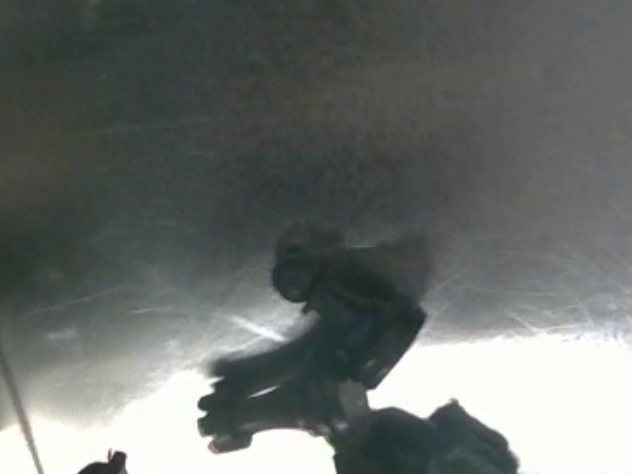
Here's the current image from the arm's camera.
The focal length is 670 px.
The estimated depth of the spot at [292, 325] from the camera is 117 mm.
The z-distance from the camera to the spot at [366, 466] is 114 mm.
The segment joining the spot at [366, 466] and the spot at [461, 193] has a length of 48 mm.
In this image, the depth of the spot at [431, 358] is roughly 117 mm.
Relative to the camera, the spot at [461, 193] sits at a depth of 108 mm.
